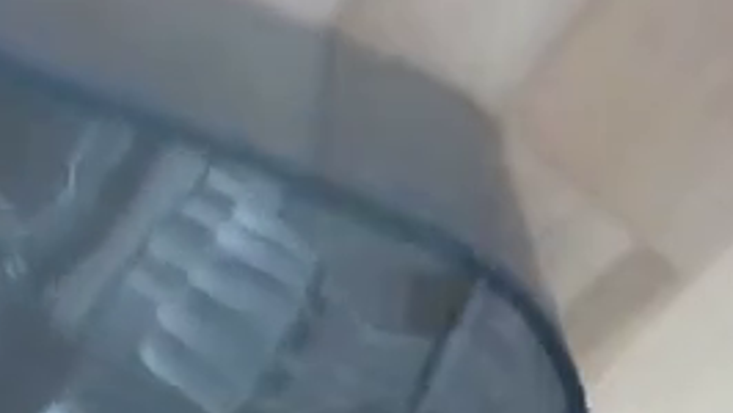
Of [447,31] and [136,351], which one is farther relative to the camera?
[136,351]

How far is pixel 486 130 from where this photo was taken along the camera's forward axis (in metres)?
0.157

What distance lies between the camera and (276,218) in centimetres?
16.7

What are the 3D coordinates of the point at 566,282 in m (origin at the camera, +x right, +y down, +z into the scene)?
(0.037, 0.014, 0.163)

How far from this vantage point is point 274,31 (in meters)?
0.158

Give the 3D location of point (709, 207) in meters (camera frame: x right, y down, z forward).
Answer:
(0.061, 0.000, 0.155)

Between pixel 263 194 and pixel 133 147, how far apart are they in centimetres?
2.5

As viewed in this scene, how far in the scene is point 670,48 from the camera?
14.8 cm

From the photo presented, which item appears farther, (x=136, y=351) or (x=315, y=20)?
(x=136, y=351)

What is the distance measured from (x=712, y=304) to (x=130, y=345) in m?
0.114

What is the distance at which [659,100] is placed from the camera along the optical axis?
0.151 meters

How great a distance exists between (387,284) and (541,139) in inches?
1.53

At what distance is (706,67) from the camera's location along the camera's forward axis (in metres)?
0.148

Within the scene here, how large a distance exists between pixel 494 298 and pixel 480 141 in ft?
0.096

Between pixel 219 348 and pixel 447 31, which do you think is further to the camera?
pixel 219 348

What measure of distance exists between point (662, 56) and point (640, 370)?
0.059 m

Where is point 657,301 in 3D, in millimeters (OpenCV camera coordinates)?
(54, 18, 162)

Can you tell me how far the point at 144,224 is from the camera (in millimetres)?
172

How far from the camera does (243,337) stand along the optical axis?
176 millimetres

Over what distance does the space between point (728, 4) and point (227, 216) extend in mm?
94

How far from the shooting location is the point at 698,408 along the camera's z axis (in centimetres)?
16.7
